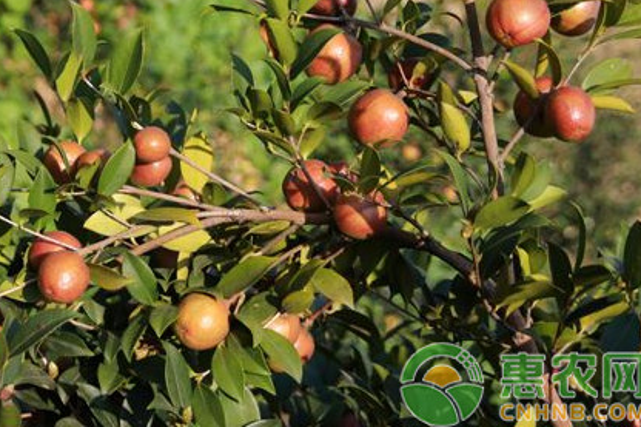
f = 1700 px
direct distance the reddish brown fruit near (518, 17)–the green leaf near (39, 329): 0.338 m.
